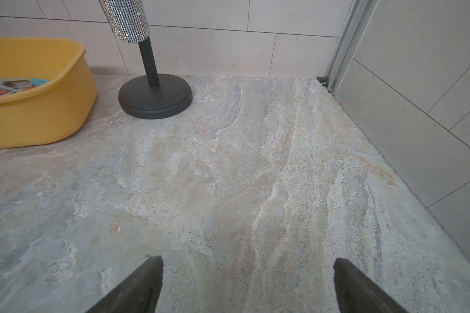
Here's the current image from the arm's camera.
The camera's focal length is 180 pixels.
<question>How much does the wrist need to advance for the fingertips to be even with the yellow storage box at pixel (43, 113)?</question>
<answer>Looks like 0.136 metres.</answer>
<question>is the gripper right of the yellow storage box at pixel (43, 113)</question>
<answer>Yep</answer>
